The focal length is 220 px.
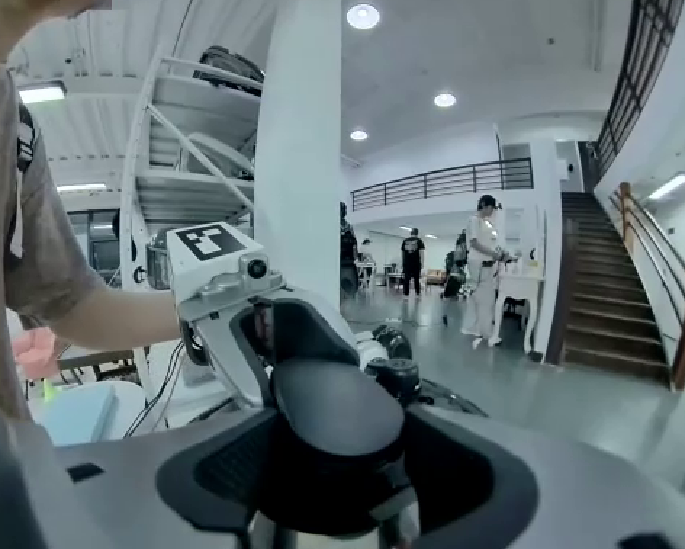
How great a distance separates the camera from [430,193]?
6103 millimetres

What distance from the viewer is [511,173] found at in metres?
4.698

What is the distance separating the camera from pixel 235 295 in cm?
17.4

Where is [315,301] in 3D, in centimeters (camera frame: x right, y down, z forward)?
(-2.4, 2.4, 19.3)

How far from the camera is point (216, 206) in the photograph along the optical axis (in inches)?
44.19

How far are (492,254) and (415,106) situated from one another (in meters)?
5.263

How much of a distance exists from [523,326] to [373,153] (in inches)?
280.88

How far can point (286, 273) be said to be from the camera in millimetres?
701

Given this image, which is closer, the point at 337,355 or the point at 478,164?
the point at 337,355

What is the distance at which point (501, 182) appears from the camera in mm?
4822

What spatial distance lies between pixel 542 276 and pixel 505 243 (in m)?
3.943

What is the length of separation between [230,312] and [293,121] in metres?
0.776

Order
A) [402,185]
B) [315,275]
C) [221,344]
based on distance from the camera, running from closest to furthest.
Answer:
[221,344]
[315,275]
[402,185]

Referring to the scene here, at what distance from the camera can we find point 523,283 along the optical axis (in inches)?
70.08

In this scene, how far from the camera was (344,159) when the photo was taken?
7.537m

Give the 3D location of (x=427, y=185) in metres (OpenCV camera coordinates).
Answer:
(2.516, -2.700, 6.158)

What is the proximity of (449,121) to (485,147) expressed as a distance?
1.287 m

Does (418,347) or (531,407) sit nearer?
(531,407)

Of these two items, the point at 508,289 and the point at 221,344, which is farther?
the point at 508,289

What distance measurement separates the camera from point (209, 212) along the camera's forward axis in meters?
1.242

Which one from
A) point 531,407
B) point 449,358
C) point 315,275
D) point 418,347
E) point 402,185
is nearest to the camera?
point 315,275

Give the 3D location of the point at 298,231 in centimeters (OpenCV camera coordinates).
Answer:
(-14.7, -14.4, 72.0)

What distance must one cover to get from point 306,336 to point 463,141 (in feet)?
24.207
